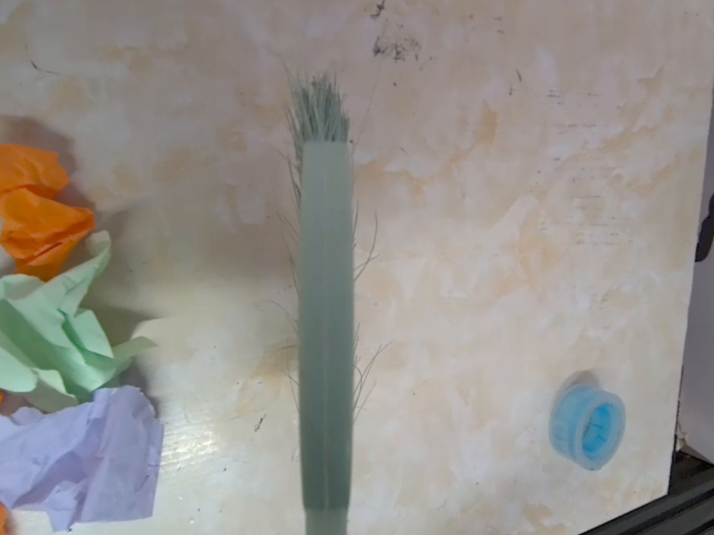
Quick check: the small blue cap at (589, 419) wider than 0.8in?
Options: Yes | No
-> Yes
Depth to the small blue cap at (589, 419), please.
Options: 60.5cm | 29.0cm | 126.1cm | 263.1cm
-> 29.0cm
